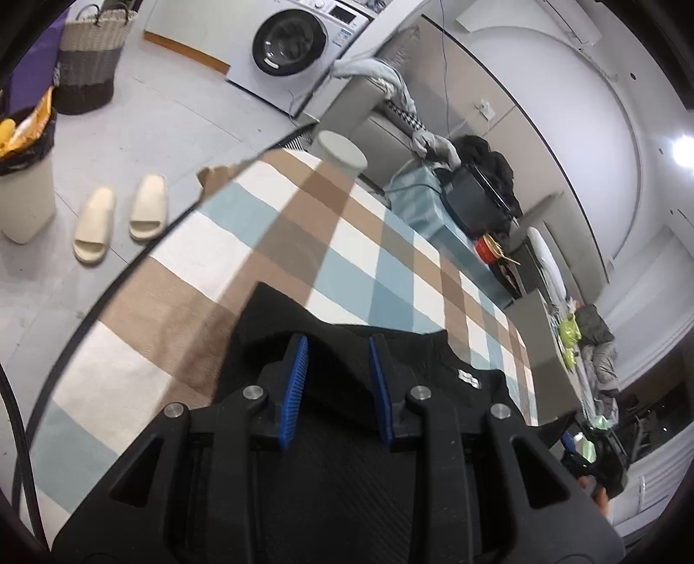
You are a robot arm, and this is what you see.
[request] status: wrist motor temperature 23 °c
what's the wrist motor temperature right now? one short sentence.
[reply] the wrist motor is at 23 °c.
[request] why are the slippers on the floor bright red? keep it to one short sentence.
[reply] they're not red, the slippers are cream colored.
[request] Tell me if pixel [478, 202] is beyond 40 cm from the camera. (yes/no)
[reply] yes
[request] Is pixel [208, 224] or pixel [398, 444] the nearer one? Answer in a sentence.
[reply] Pixel [398, 444] is closest.
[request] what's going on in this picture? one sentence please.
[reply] a gripper with blue-lined jaws is over some black fabric on a checked cloth, in a room with a sofa and some laundry stuff around.
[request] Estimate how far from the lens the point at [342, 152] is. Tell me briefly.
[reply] 139.4 cm or so.
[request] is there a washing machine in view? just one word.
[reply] yes
